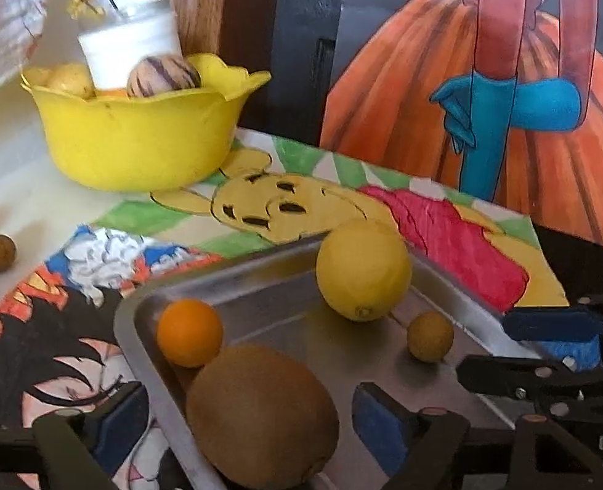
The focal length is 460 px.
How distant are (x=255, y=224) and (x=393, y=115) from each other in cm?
42.9

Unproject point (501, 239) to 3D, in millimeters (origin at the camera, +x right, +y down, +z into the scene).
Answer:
(198, -8, 421)

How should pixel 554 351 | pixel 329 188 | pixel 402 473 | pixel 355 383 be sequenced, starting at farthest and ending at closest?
1. pixel 329 188
2. pixel 554 351
3. pixel 355 383
4. pixel 402 473

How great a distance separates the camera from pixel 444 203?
46.2 centimetres

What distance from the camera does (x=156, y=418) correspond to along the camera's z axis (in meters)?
0.180

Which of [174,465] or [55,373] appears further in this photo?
[55,373]

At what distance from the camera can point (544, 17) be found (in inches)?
22.52

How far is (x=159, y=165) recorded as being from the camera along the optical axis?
345 mm

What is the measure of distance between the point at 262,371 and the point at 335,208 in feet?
0.873

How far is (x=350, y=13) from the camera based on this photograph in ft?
2.070

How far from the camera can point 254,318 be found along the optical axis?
0.852 feet

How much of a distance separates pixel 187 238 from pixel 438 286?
17.8 cm

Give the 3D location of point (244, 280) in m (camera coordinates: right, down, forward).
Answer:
(-0.035, 0.022, 0.280)

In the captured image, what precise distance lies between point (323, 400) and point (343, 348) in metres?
0.084

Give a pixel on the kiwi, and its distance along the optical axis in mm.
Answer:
[262, 419], 152 mm

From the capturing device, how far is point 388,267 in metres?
0.247

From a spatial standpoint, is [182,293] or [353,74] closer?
[182,293]

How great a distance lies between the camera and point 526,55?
608mm
